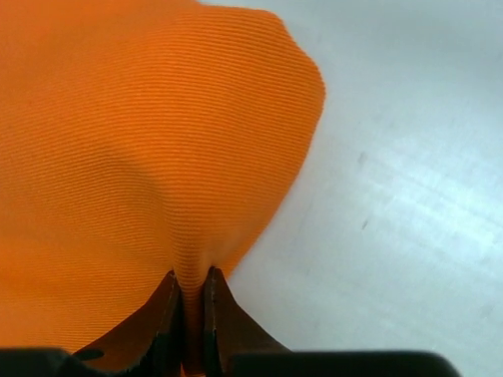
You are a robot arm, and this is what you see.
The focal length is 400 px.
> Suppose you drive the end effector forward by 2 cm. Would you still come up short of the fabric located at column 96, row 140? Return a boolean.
true
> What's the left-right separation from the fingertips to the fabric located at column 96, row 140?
left 36 mm
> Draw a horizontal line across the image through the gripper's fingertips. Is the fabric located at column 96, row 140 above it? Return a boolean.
true
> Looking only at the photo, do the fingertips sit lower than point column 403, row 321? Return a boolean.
false
